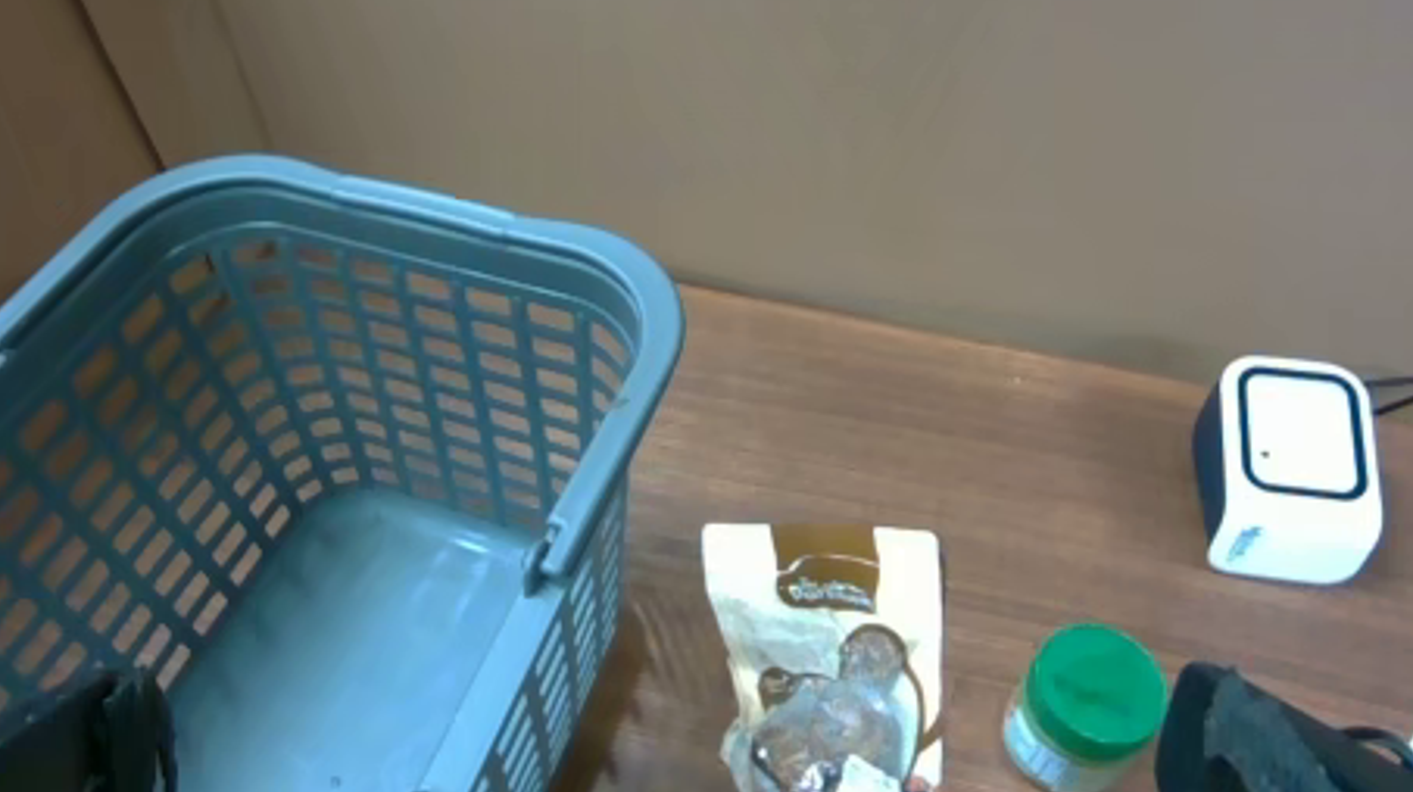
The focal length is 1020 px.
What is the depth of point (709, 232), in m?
0.812
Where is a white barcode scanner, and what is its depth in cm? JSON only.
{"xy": [1289, 484], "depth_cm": 61.6}
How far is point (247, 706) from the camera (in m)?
0.589
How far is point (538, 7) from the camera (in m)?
0.706
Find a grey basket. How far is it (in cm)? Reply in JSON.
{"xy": [251, 475], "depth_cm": 61.8}
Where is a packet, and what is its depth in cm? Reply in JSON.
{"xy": [825, 590], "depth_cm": 61.4}
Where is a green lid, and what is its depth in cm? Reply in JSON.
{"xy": [1096, 687], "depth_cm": 51.9}
